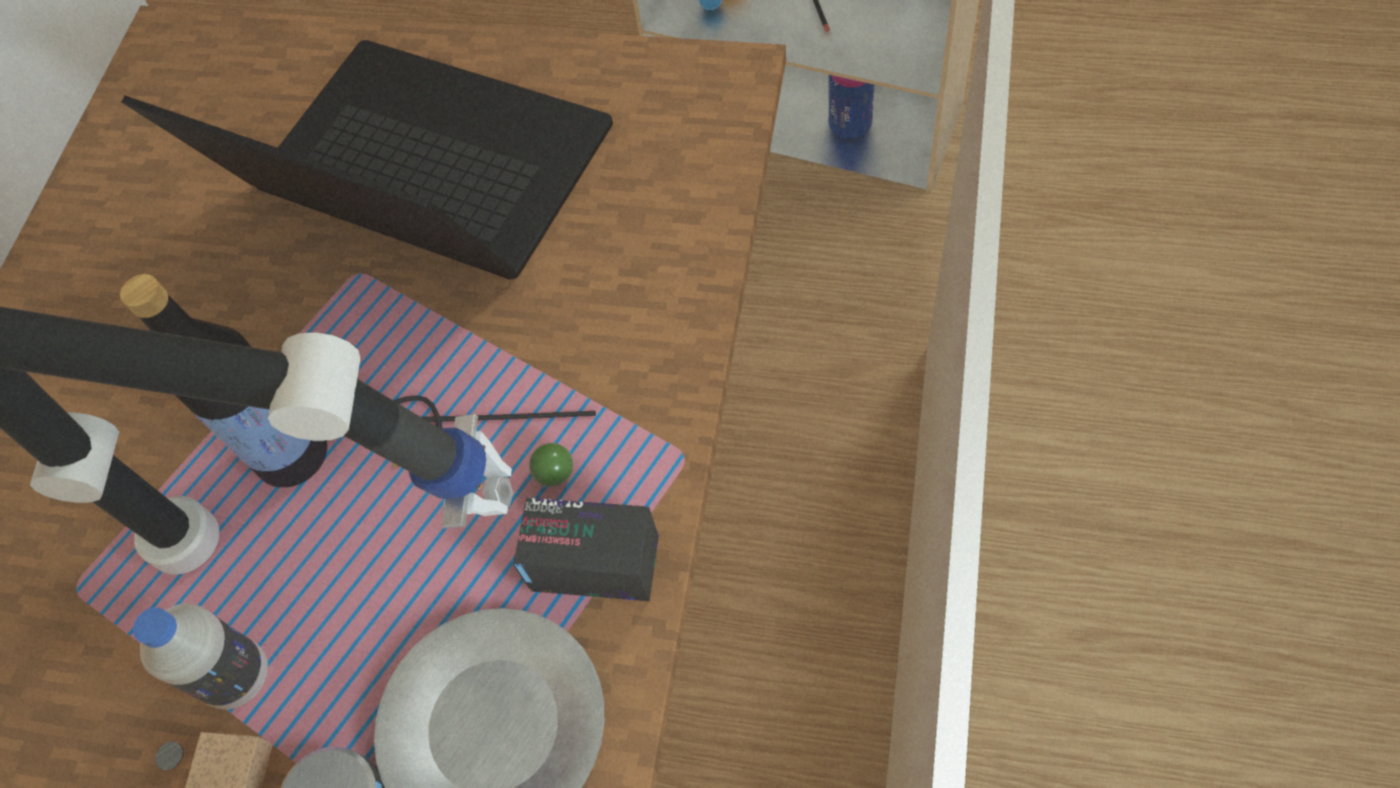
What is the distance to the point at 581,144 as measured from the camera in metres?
1.325

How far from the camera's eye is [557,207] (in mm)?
1288

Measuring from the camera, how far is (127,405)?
1.228m

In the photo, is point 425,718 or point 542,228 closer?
point 425,718

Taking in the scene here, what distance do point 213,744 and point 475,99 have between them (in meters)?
0.759

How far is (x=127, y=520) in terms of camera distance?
41.12 inches

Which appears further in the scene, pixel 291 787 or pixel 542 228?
pixel 542 228

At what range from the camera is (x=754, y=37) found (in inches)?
78.21

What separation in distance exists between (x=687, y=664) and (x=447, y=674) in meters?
0.737

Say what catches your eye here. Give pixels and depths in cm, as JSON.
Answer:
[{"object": "box", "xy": [587, 549], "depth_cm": 102.5}, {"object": "laptop", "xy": [423, 149], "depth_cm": 134.1}]

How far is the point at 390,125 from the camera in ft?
4.473

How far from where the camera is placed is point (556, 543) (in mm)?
1031

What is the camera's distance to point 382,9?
96.90 inches

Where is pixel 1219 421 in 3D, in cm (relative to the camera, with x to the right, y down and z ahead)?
(82.4, 4.4, 185.1)

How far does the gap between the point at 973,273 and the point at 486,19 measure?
5.720 ft

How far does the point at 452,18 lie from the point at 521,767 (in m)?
1.835

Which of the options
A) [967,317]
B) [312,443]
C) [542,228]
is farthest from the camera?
[542,228]

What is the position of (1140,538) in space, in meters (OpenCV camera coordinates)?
(0.669, 0.219, 1.772)
